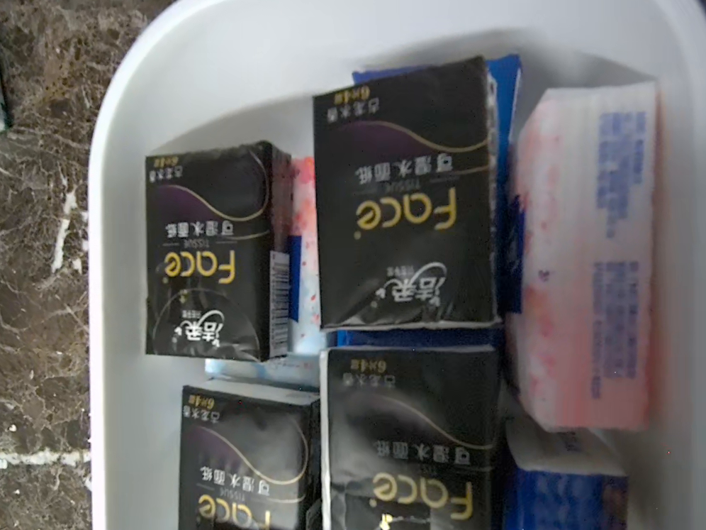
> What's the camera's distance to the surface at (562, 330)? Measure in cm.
About 11.7 cm from the camera.
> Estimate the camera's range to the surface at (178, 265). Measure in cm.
Its depth is about 14.8 cm.
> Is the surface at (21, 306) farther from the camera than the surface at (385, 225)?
Yes.
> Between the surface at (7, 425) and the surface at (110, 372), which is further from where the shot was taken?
The surface at (7, 425) is more distant.
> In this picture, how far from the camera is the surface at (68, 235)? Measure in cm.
Somewhere near 23.4 cm.
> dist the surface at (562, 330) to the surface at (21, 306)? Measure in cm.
Roughly 25.7 cm in a straight line.
